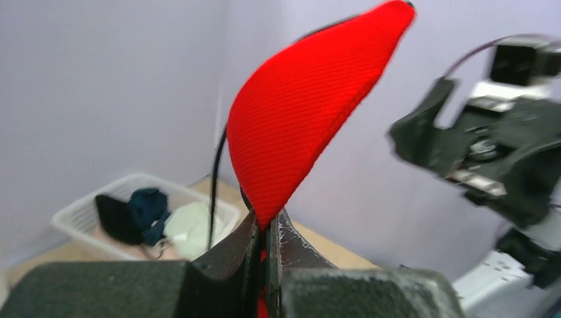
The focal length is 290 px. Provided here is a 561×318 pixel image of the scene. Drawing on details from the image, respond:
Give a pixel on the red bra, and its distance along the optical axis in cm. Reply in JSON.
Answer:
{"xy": [311, 99], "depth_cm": 10.8}

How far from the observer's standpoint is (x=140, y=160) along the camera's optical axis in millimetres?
803

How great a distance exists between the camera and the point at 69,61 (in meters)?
0.570

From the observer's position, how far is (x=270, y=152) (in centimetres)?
11.4

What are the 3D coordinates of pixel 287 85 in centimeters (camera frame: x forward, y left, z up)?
(11.3, -0.1, 3.0)

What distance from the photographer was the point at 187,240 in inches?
26.41

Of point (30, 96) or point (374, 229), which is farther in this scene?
point (374, 229)

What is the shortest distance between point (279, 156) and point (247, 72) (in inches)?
33.02

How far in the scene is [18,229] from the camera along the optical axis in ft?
1.985

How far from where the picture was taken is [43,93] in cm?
55.5

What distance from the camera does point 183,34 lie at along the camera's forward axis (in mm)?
766

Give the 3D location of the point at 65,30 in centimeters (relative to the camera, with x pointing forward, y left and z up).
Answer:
(54.4, 42.6, 25.4)

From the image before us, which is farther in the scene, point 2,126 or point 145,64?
point 145,64

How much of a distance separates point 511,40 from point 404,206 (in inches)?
21.17

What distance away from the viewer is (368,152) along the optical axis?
2.502 feet

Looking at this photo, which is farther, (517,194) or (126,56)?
(126,56)

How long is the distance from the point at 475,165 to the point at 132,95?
2.420 ft

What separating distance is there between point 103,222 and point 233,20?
0.662m
